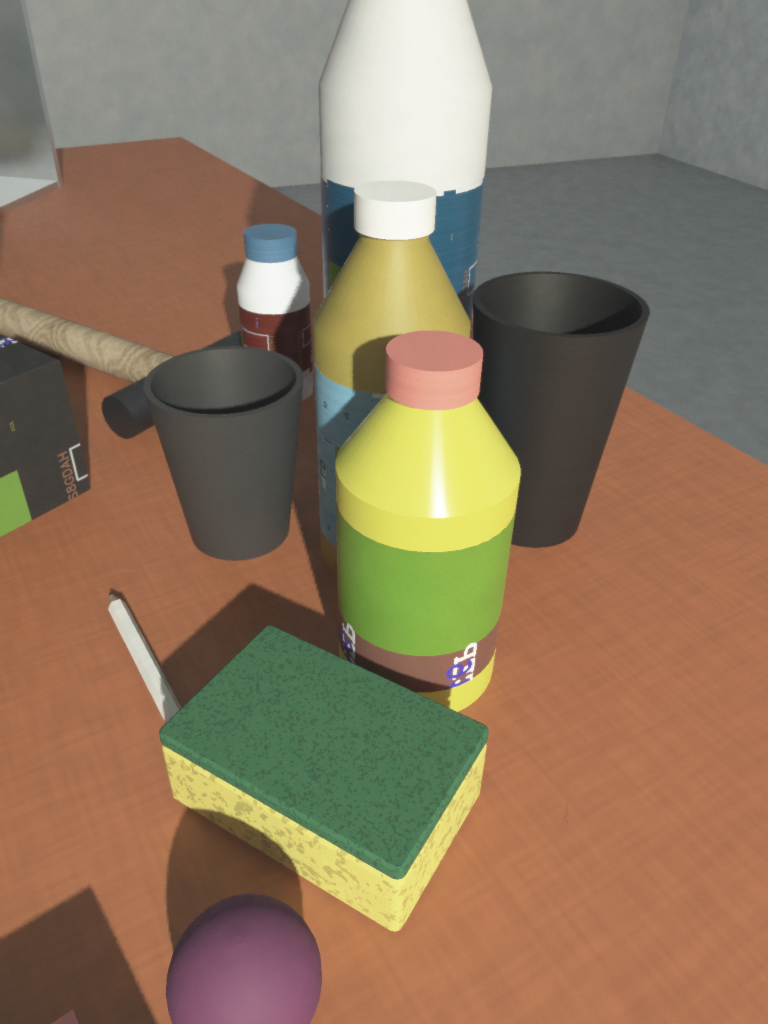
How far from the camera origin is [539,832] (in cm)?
26.6

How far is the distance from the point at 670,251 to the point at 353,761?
3.239 metres

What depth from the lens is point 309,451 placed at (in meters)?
0.456

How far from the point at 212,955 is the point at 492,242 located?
3197 mm

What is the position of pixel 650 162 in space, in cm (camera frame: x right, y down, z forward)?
(142.5, -186.9, 428.9)

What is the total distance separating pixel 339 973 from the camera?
0.229m

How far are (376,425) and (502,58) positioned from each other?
13.813 feet

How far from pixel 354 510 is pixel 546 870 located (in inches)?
5.11

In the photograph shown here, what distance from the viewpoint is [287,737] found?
0.252 m

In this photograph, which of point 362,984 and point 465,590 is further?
point 465,590

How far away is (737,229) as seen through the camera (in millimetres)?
3338

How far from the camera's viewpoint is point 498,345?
1.082 ft

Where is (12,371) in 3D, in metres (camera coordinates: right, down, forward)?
(-0.169, -0.064, 0.366)

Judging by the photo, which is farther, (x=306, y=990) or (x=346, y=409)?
(x=346, y=409)

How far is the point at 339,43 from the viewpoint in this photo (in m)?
0.331

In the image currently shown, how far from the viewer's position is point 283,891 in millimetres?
248

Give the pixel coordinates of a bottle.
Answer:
(425, 524)

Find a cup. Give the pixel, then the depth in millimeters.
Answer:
(233,450), 332 millimeters

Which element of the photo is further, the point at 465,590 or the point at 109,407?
the point at 109,407
